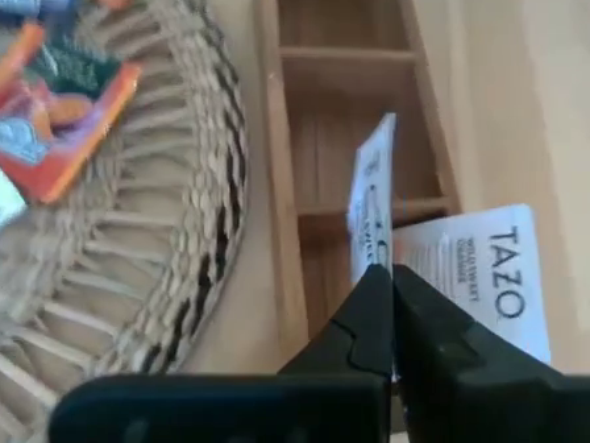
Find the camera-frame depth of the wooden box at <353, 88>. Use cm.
about 21.7 cm

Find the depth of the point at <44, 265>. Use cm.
about 19.7 cm

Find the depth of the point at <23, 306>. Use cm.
about 19.1 cm

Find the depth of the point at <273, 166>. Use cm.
about 18.0 cm

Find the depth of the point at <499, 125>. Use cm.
about 25.0 cm

